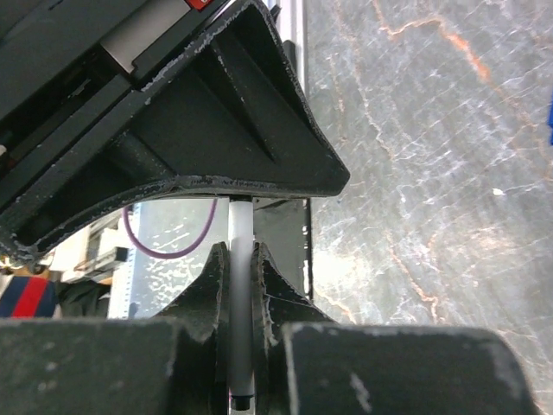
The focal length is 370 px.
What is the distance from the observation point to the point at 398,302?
0.277 meters

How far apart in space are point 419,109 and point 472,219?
0.319 ft

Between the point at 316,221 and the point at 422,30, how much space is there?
0.182m

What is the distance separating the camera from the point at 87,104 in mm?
84

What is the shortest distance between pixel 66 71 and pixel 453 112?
264mm

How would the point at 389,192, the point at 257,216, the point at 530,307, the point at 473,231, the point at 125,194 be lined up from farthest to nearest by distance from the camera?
1. the point at 257,216
2. the point at 389,192
3. the point at 473,231
4. the point at 530,307
5. the point at 125,194

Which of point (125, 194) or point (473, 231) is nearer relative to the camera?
point (125, 194)

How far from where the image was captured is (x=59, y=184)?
78 millimetres

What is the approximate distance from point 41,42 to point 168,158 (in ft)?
0.132

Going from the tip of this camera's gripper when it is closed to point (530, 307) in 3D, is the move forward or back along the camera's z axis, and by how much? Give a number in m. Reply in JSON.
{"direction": "forward", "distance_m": 0.068}

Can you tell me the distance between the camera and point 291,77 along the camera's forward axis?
13.2 cm

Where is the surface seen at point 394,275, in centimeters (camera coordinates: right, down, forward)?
(8.7, 5.0, 28.4)

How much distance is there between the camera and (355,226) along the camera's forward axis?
1.054 feet

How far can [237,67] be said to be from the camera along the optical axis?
119mm

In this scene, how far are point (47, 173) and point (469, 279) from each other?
245 mm

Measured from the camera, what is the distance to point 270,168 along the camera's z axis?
13.0 centimetres

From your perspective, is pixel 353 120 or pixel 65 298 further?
pixel 65 298

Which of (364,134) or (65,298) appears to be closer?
(364,134)

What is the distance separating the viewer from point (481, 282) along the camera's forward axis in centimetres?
23.8

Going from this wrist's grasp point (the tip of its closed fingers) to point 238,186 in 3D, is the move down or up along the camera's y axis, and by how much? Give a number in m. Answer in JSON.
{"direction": "up", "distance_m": 0.024}

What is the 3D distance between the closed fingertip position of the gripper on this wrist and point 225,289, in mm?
54

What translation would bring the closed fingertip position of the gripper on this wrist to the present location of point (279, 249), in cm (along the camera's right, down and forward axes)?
(1.6, 2.6, 23.8)

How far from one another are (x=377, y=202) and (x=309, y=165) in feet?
0.595

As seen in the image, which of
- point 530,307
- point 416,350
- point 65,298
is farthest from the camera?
point 65,298

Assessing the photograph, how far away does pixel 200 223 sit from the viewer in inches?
20.81

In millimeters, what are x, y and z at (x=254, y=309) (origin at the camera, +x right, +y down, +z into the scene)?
(-5, 23, 85)

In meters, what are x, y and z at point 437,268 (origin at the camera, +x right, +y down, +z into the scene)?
(0.108, 0.041, 0.261)
